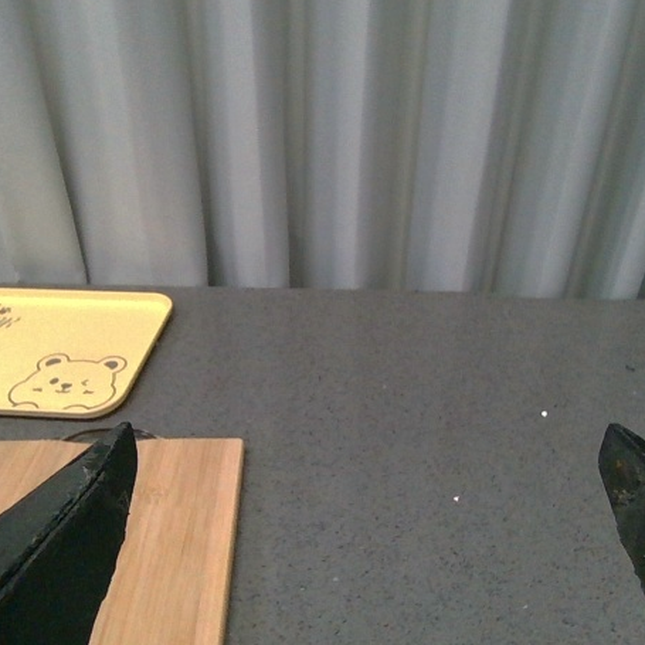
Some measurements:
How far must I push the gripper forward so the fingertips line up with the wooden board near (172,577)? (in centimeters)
15.4
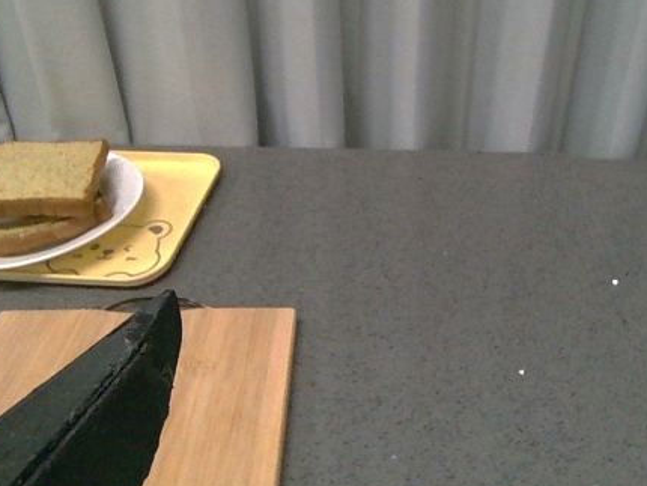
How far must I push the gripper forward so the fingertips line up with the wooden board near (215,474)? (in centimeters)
13.9
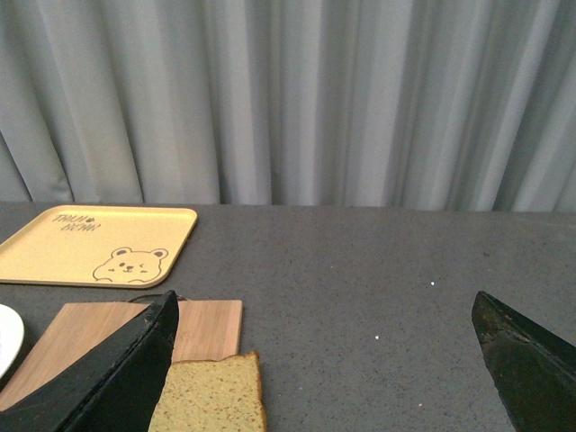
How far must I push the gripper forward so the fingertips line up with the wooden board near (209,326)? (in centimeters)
24.4
